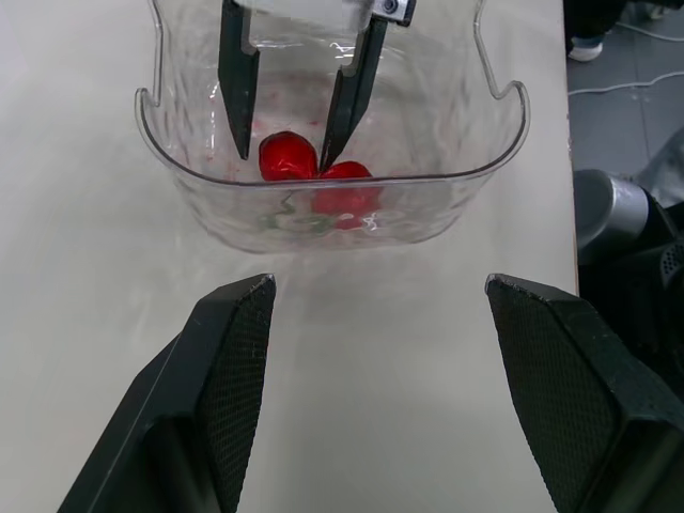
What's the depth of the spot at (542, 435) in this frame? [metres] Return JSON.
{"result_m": 0.075}

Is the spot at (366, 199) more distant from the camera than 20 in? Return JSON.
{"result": false}

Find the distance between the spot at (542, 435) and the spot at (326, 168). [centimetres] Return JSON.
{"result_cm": 17.7}

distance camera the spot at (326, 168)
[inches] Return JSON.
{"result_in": 8.9}

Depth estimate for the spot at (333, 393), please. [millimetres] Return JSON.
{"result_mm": 181}

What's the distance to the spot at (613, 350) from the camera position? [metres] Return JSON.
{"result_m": 0.064}

